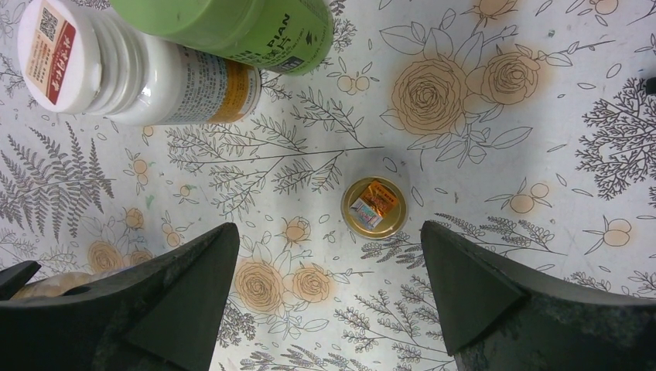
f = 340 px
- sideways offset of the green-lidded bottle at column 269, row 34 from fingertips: Left by 0.024 m.
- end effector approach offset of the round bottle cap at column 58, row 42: 0.030 m.
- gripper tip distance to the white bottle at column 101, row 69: 0.105 m.
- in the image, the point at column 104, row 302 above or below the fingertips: Below.
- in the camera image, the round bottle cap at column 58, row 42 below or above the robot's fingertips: Above.
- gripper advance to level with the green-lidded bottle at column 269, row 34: 0.051 m.
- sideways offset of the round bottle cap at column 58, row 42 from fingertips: Left by 0.093 m.
